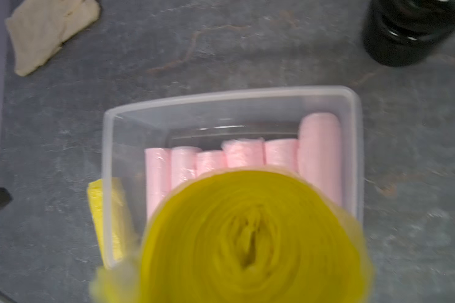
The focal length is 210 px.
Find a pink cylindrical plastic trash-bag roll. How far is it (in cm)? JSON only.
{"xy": [244, 151], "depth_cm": 25.1}
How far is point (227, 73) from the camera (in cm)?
30.9
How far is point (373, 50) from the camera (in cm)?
24.1
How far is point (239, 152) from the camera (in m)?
0.251
